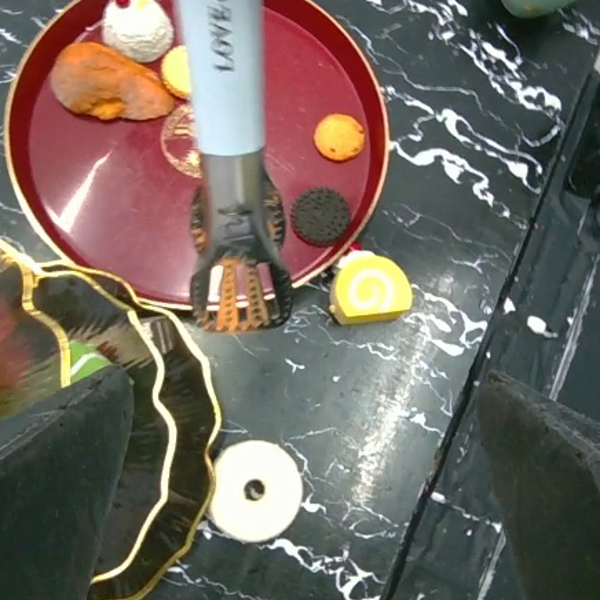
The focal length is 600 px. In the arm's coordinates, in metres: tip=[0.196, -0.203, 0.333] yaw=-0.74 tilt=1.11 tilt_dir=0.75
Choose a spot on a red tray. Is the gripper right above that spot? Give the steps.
Red tray: at (124, 204)
Where the gripper would land: (240, 422)
Error right in the image ≈ -0.098 m
Error up in the image ≈ 0.171 m
Image right, in the arm's axes = (cos(yaw), sin(yaw)) = (cos(-0.74), sin(-0.74)) = (0.738, -0.674)
Image up, in the arm's axes = (-sin(yaw), cos(yaw)) = (0.674, 0.738)
Move = error right * image right + error up * image up = -0.098 * (0.738, -0.674) + 0.171 * (0.674, 0.738) = (0.043, 0.192) m
Goal = tip + move = (0.196, -0.203) + (0.043, 0.192) = (0.239, -0.011) m
Distance to move = sqrt(0.043^2 + 0.192^2) = 0.197 m
Lined up (within 0.02 m)? 0.197 >= 0.02, so no
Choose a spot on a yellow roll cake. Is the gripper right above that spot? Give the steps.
Yellow roll cake: at (370, 286)
Where the gripper would land: (240, 422)
Error right in the image ≈ 0.094 m
Error up in the image ≈ 0.101 m
Image right, in the arm's axes = (cos(yaw), sin(yaw)) = (cos(-0.74), sin(-0.74)) = (0.738, -0.674)
Image up, in the arm's axes = (-sin(yaw), cos(yaw)) = (0.674, 0.738)
Move = error right * image right + error up * image up = 0.094 * (0.738, -0.674) + 0.101 * (0.674, 0.738) = (0.137, 0.011) m
Goal = tip + move = (0.196, -0.203) + (0.137, 0.011) = (0.333, -0.192) m
Distance to move = sqrt(0.137^2 + 0.011^2) = 0.137 m
Lined up (within 0.02 m)? 0.137 >= 0.02, so no
